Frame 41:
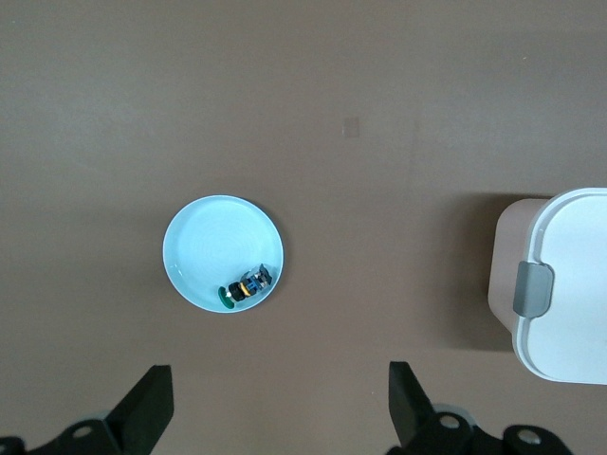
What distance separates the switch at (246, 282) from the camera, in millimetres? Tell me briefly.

Looks like 550 millimeters.

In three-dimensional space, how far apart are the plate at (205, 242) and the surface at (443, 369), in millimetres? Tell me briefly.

Around 438 millimeters.

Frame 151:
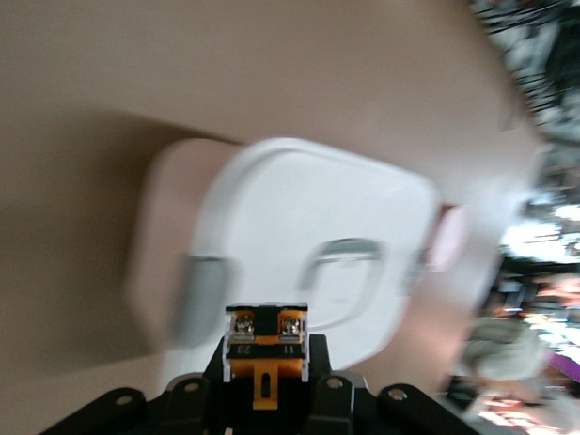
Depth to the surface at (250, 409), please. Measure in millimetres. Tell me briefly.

Maybe 121 millimeters.

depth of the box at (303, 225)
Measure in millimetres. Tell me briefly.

Roughly 282 millimeters.

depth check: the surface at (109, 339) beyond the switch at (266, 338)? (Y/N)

Y

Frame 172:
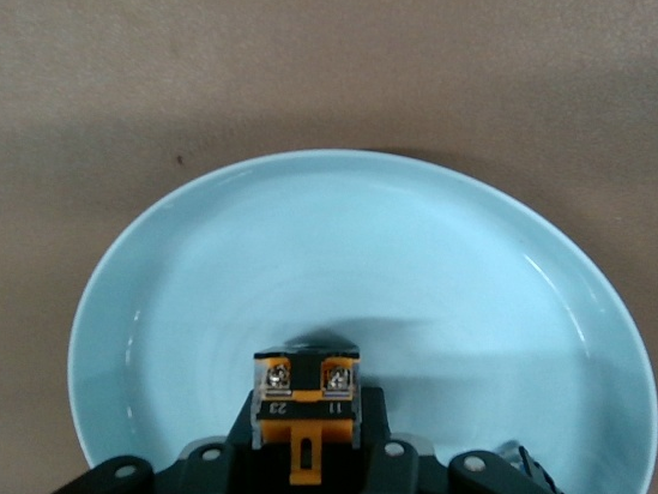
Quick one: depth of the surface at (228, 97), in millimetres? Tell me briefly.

Approximately 136 millimeters.

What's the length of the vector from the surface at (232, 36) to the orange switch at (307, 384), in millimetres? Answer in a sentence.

The distance is about 99 millimeters.

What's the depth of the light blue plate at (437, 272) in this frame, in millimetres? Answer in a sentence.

It's about 140 millimeters away.

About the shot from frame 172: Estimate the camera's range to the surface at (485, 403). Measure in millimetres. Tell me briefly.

Roughly 153 millimeters from the viewpoint.

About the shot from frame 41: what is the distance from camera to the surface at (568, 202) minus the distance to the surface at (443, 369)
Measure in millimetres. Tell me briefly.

Close to -204 millimeters.

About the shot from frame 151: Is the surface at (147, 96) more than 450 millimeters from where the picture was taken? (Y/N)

N

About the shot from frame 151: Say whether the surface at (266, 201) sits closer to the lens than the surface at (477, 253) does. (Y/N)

Y

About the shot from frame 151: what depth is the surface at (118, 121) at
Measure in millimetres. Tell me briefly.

Around 312 millimeters.

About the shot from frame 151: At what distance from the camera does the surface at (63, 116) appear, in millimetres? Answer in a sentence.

It's roughly 284 millimeters from the lens.

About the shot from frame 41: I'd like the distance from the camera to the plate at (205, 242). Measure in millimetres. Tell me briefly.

Approximately 572 millimeters.

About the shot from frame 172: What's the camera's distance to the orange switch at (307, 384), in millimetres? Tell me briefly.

Looks like 129 millimeters.

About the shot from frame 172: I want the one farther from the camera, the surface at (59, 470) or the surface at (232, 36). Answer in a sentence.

That would be the surface at (59, 470).

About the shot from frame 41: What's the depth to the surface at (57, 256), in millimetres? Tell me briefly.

Depth: 583 millimeters.

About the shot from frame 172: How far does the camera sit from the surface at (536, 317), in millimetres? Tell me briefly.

Around 139 millimeters.

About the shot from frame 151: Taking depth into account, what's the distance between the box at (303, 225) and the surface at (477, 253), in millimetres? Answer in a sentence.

My estimate is 1148 millimeters.

